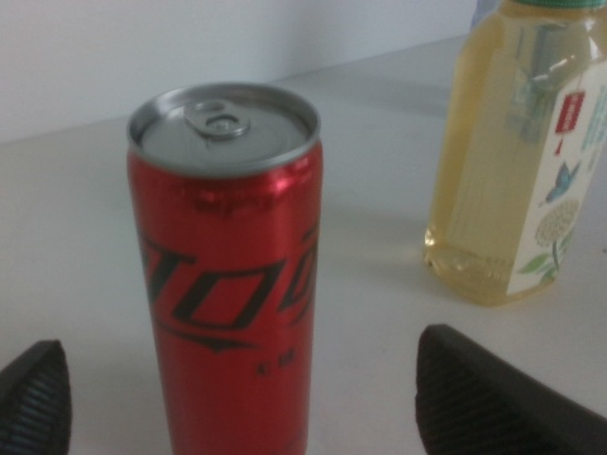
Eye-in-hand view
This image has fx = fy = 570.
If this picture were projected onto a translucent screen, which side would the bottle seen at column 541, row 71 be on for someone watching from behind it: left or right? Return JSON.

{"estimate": "left"}

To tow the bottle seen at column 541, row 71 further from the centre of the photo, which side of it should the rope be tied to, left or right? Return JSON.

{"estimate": "right"}

